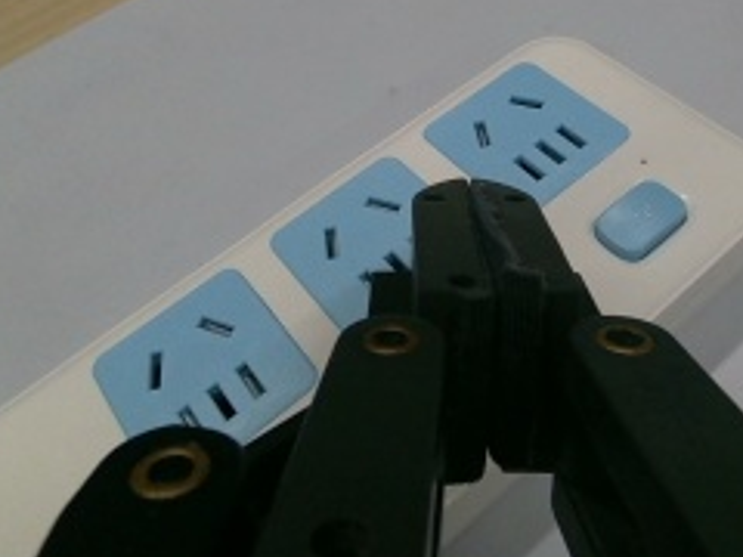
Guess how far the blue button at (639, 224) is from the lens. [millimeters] Roughly 131 mm.
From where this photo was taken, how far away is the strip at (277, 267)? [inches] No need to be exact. 5 in or so.
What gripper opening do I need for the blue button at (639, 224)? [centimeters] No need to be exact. Just about 1 cm.
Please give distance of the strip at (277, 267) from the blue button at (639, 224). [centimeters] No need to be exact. Best guess: 7 cm.
